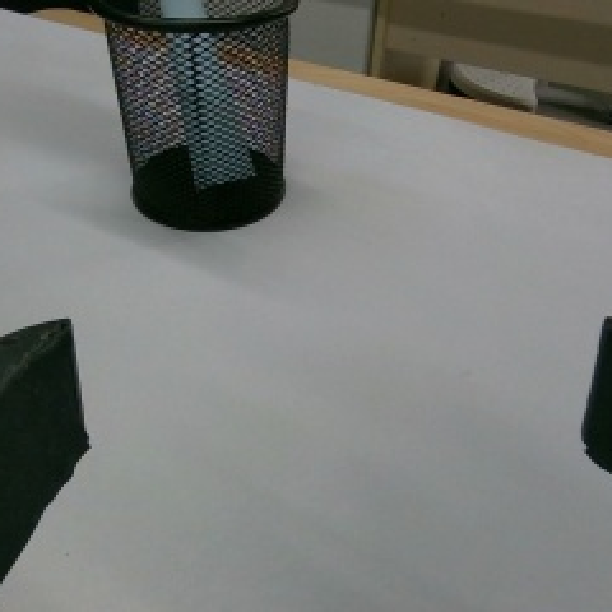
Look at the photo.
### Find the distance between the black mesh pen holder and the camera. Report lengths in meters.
0.229 m

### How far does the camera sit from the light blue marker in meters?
0.250 m

